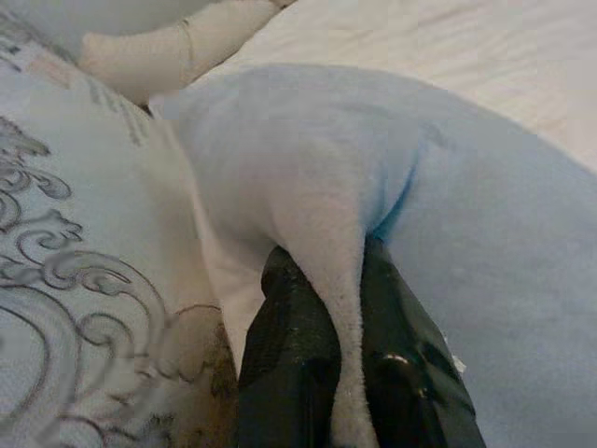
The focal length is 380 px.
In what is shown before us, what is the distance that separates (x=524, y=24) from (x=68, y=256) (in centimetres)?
56.3

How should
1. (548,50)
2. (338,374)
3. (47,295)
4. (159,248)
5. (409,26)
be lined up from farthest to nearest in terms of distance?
(409,26), (548,50), (159,248), (47,295), (338,374)

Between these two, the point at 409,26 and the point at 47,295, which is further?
the point at 409,26

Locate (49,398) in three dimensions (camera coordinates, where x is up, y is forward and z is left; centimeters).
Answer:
(-4.6, 10.4, 6.7)

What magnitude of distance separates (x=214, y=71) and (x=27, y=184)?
0.825 m

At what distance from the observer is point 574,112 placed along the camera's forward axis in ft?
1.159

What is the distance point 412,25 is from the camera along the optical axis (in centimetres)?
60.8

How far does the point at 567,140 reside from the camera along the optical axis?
32.8cm

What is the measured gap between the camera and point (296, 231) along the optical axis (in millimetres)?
75

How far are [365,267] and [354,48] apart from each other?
671mm

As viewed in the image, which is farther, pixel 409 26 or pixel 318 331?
pixel 409 26

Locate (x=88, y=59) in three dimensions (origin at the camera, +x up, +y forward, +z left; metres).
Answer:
(0.374, 0.855, 0.472)

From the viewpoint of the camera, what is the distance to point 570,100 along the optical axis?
1.201 feet

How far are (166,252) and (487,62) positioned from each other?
45.7cm

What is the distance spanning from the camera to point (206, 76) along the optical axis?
0.918 m

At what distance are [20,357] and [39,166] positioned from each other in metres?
0.116

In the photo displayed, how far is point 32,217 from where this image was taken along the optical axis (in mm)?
152

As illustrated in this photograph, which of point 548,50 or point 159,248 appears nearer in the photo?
point 159,248

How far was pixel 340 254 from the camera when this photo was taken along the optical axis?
2.68 inches

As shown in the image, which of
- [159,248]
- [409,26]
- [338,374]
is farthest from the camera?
[409,26]

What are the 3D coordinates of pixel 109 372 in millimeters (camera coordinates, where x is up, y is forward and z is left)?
(-44, 117, 58)

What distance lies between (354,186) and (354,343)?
0.032 m

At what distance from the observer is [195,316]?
0.159 metres
